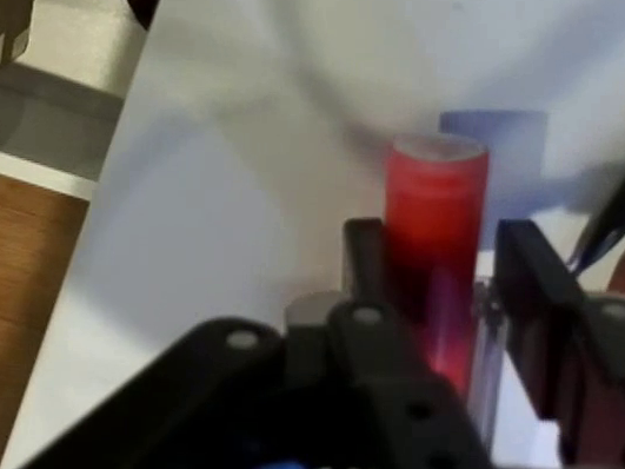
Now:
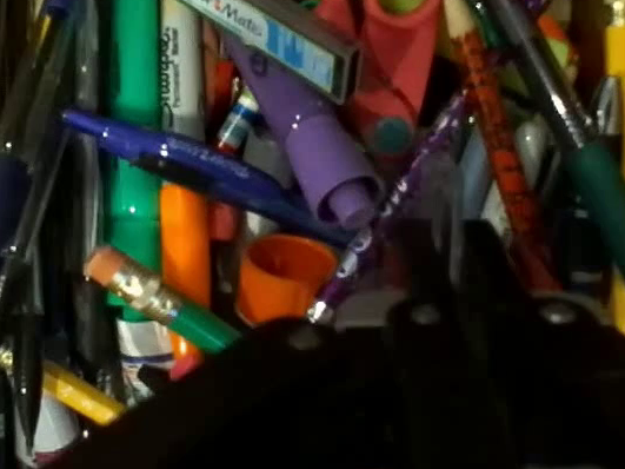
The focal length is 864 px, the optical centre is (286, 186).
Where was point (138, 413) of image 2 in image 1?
on the gripper
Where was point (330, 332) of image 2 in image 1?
on the gripper
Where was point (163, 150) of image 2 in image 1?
out of view
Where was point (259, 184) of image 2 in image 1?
out of view
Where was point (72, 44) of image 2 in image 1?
out of view
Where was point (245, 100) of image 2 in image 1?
out of view
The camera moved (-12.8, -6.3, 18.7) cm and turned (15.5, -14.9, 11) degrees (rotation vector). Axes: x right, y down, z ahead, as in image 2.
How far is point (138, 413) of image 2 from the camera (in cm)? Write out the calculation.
Same point in image 1: it moves with the camera, so can't triangulate
Estimated depth: about 10.5 cm
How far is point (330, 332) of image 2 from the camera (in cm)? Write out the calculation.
Same point in image 1: it moves with the camera, so can't triangulate
Estimated depth: about 12.2 cm
